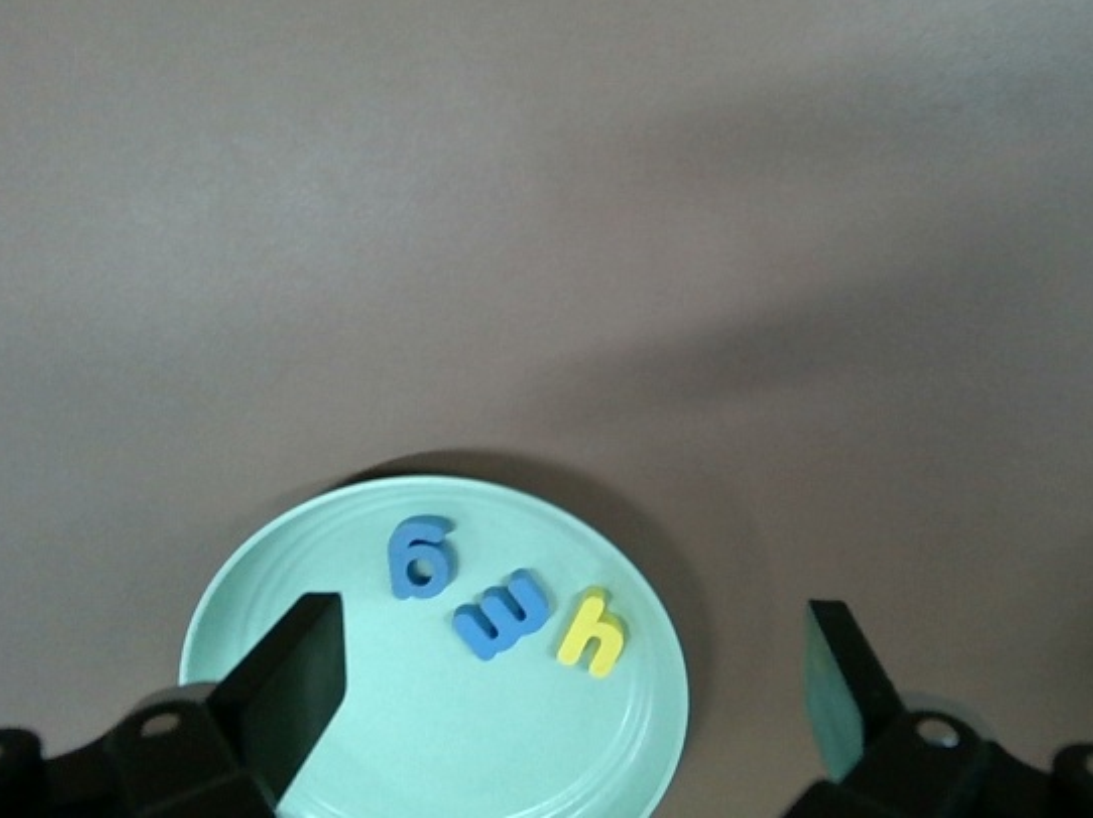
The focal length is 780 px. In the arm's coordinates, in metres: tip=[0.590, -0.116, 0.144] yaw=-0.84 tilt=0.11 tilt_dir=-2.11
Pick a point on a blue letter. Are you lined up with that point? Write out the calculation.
Blue letter: at (509, 615)
Where the gripper would land: (587, 426)
Gap right in the picture ≈ -0.033 m
Gap up in the picture ≈ -0.076 m
Picture right, in the arm's axes = (cos(yaw), sin(yaw)) = (cos(-0.84), sin(-0.84)) = (0.667, -0.745)
Picture up, in the arm's axes = (-sin(yaw), cos(yaw)) = (0.745, 0.667)
Move = gap right × picture right + gap up × picture up = -0.033 × (0.667, -0.745) + (-0.076) × (0.745, 0.667) = (-0.079, -0.026) m
Target = tip + move = (0.590, -0.116) + (-0.079, -0.026) = (0.511, -0.142) m
Length of the move = √((-0.079)² + (-0.026)²) = 0.083 m
Lined up (within 0.02 m)? 0.083 ≥ 0.02, so no
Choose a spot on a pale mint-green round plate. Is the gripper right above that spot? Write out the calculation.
Pale mint-green round plate: at (442, 732)
Where the gripper would land: (587, 426)
Gap right in the picture ≈ -0.066 m
Gap up in the picture ≈ -0.137 m
Picture right, in the arm's axes = (cos(yaw), sin(yaw)) = (cos(-0.84), sin(-0.84)) = (0.667, -0.745)
Picture up, in the arm's axes = (-sin(yaw), cos(yaw)) = (0.745, 0.667)
Move = gap right × picture right + gap up × picture up = -0.066 × (0.667, -0.745) + (-0.137) × (0.745, 0.667) = (-0.146, -0.042) m
Target = tip + move = (0.590, -0.116) + (-0.146, -0.042) = (0.444, -0.158) m
Length of the move = √((-0.146)² + (-0.042)²) = 0.152 m
Lined up (within 0.02 m)? 0.152 ≥ 0.02, so no
